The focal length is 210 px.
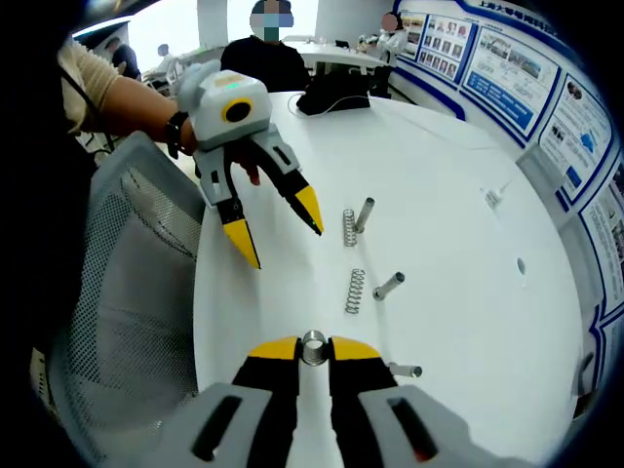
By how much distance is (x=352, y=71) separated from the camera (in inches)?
62.74

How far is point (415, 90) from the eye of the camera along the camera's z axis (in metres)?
2.366

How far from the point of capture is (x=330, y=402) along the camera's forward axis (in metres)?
0.167

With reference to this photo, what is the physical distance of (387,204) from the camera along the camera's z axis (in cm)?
31.0

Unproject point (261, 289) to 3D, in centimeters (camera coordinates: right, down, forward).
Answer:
(-6.2, 5.5, 22.7)

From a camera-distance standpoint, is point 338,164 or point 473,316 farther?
point 338,164

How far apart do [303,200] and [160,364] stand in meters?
0.254

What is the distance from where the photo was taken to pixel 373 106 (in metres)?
0.533

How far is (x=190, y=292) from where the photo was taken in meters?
0.276

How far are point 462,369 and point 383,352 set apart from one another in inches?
5.13

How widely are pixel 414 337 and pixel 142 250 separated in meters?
0.358

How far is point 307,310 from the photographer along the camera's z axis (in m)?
0.219

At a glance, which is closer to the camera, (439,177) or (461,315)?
(461,315)

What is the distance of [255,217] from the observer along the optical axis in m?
0.277

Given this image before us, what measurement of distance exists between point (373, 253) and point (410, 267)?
2.22 inches

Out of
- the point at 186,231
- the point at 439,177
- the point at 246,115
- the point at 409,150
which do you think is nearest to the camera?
the point at 246,115

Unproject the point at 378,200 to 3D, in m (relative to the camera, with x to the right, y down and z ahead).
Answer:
(0.100, -0.065, 0.312)

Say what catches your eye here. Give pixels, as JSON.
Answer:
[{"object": "mesh chair", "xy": [136, 292]}]
